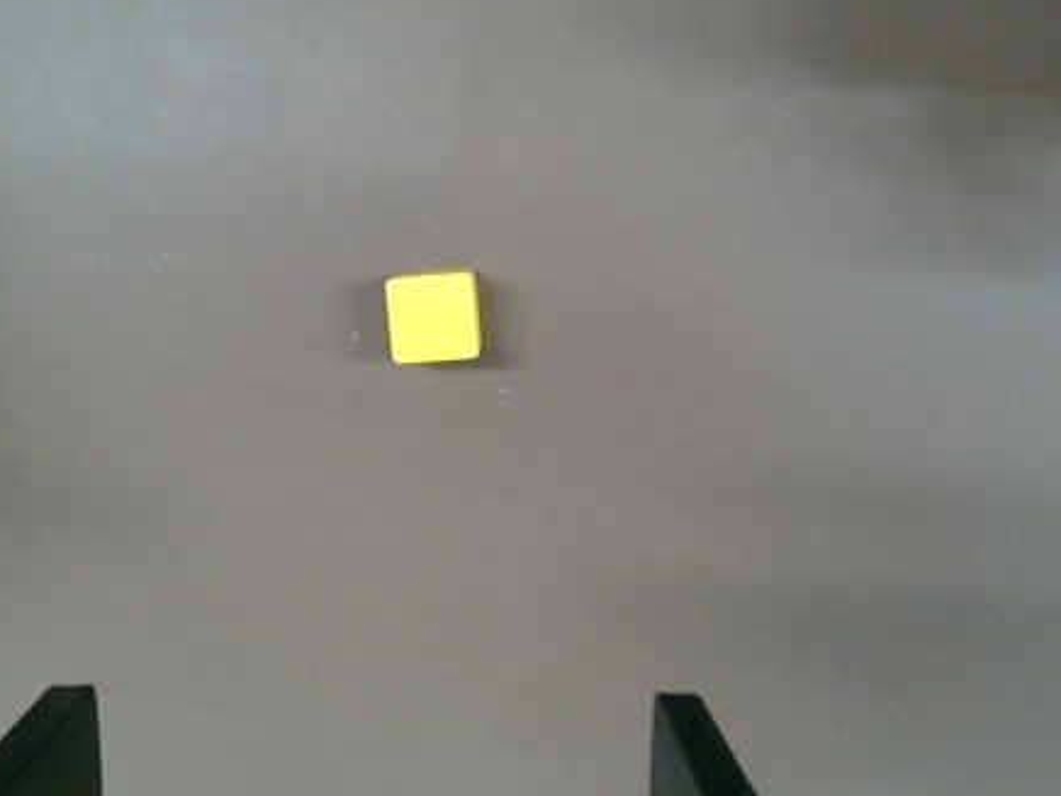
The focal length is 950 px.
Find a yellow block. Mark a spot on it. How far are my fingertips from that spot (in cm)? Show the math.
Where the fingertips would meet: at (384, 716), depth ≈ 16.4 cm
Yellow block: at (431, 307), depth ≈ 53.8 cm
Forward = object depth − fingertip depth = 53.8 − 16.4 = 37.4 cm
Right of the fingertips ≈ 0.2 cm
Down from the fingertips ≈ -9.7 cm
Total distance = √(forward² + right² + down²) = √(37.4² + 0.2² + (-9.7)²) = 38.6 cm
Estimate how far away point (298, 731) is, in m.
0.644
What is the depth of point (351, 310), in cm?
59.2
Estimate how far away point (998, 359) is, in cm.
56.1
